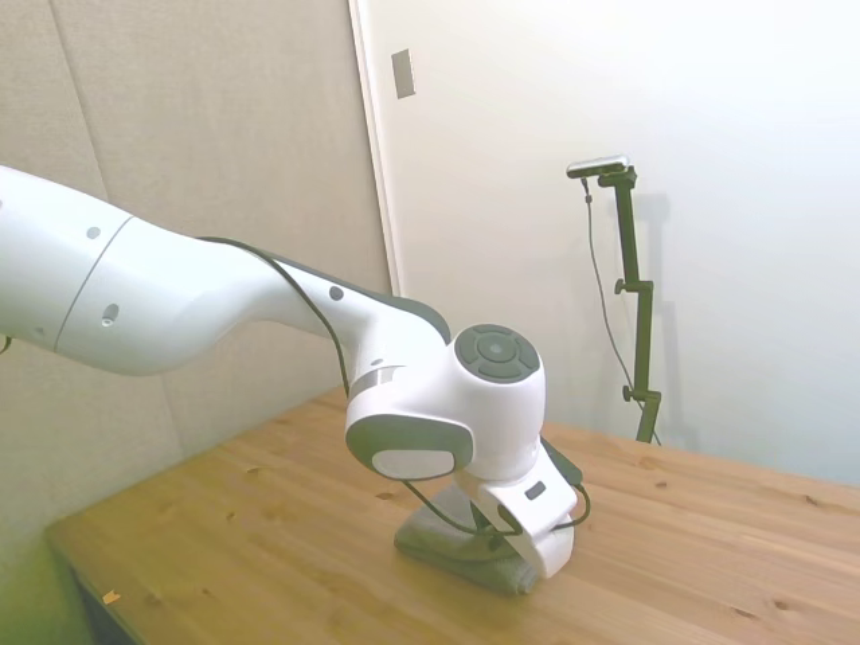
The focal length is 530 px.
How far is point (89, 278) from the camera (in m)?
0.340
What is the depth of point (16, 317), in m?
0.330
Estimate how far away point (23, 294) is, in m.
0.322
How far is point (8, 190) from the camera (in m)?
0.324
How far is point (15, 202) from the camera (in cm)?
32.2
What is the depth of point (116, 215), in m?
0.357
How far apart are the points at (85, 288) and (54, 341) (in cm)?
4.1
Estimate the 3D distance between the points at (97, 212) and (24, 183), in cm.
4.3
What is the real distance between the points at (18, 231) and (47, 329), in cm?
6.2
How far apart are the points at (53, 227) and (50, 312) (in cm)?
5.2
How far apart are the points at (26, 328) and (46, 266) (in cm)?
4.7
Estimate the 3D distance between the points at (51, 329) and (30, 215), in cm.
7.1
